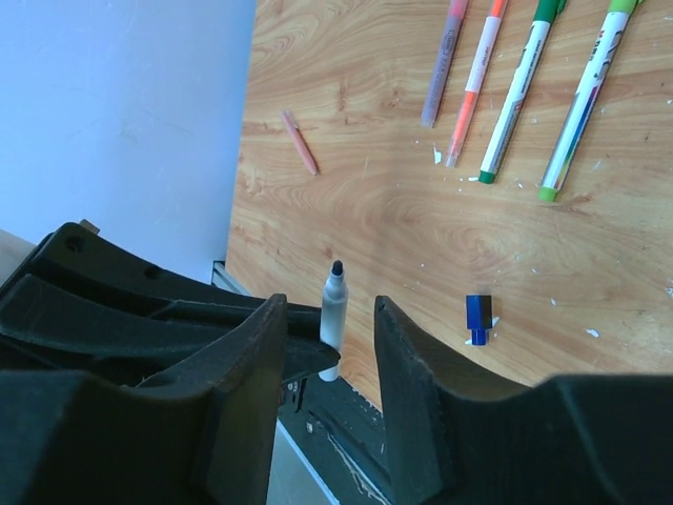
Quick one: the surface at x=90, y=81 nearer the lens than the surface at x=204, y=301? (Y/N) Answer: N
From the camera, how far is the surface at x=256, y=276? (Unit: centimeters) Roughly is fine. Don't use digits. Answer: Sixty-three centimetres
Distance between the surface at x=617, y=120 and the surface at x=462, y=66 please
(Unit: centimeters) Roughly is fine. Don't use digits. Answer: Twelve centimetres
Estimate the distance that separates the surface at x=90, y=81 and the surface at x=277, y=336. (Unit: centimeters) Roughly is fine. Don't use digits. Answer: Sixty-nine centimetres
Please tell me the depth of the surface at x=617, y=120 as seen from the camera. (Unit: centimeters) Roughly is fine. Don't use digits. Answer: Twenty-one centimetres
Please estimate how far the surface at x=256, y=276 lies from the surface at x=181, y=20. (Unit: centimeters) Roughly is fine. Don't use digits. Answer: Forty-five centimetres
distance from camera to the surface at x=181, y=20? (Unit: centimeters) Roughly is fine. Don't use digits. Answer: Sixty-seven centimetres
